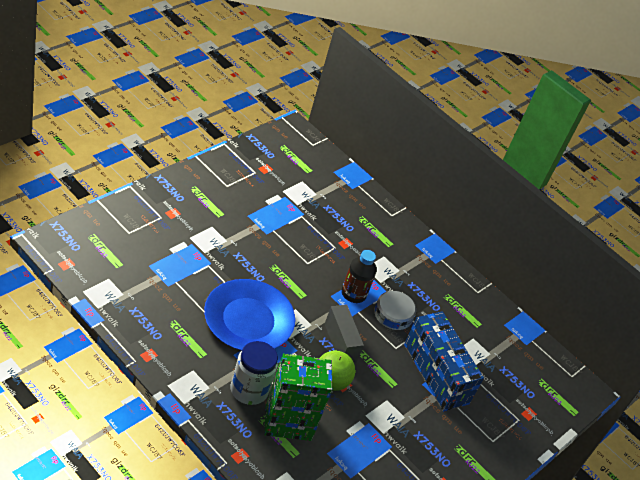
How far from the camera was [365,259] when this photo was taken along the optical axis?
2.196 metres

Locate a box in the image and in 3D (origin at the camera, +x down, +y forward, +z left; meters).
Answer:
[443, 361], at (0.238, 2.097, -0.242)

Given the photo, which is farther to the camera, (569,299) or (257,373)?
(569,299)

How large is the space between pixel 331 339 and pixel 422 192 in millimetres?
544

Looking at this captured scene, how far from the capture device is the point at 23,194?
3.400m

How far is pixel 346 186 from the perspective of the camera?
2514mm

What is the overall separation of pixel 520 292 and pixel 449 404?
0.454 m

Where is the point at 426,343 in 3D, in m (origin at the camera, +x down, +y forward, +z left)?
(0.207, 2.142, -0.213)

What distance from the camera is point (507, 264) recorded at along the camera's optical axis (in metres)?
2.460

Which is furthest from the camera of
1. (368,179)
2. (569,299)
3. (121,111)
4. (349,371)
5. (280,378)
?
(121,111)

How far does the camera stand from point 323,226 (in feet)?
7.900

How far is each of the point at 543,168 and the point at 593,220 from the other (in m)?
0.267

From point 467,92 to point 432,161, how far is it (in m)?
1.869

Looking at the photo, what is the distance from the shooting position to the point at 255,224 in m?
2.365

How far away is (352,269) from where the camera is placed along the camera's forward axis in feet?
7.283

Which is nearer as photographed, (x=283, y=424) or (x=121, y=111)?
(x=283, y=424)

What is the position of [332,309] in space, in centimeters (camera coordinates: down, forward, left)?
(14.1, 217.1, -2.5)

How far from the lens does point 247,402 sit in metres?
2.028

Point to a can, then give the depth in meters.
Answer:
(395, 310), 2.238 meters
